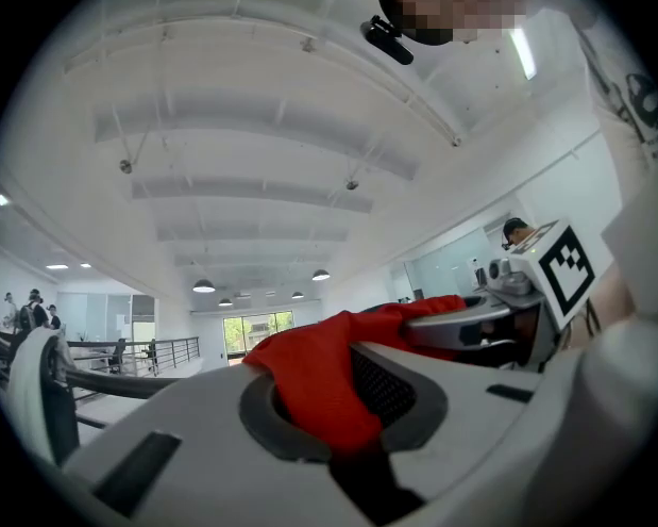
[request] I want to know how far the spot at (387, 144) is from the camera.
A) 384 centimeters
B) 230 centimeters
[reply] B
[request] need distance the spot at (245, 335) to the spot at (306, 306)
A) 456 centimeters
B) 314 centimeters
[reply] B
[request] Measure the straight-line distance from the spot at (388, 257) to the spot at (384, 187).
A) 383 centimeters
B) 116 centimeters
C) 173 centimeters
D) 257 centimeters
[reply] C
